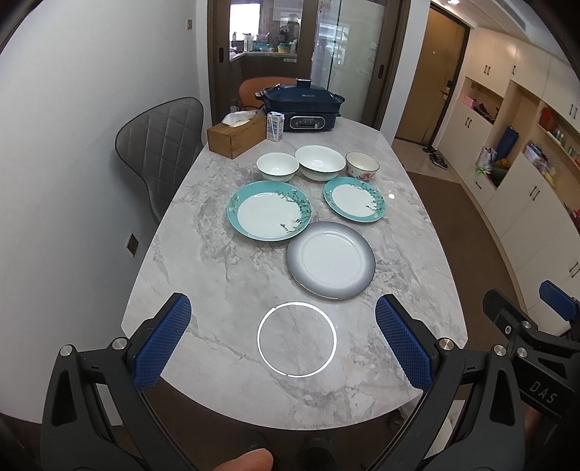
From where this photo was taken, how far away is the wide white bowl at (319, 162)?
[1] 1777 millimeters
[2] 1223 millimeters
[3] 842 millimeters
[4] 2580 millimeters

3

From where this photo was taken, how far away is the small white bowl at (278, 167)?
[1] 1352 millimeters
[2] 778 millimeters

2

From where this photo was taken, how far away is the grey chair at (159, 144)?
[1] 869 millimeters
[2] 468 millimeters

1

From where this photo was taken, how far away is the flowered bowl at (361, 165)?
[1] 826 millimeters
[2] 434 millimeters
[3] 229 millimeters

1

